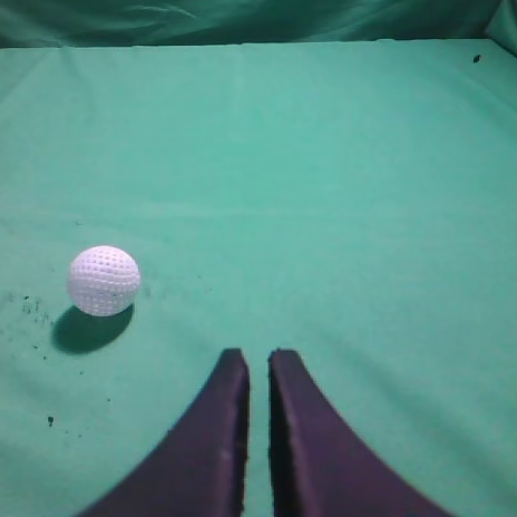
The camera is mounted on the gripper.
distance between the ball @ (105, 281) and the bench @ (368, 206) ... 19.3 cm.
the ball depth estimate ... 29.3 cm.
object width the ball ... 3.8 cm.
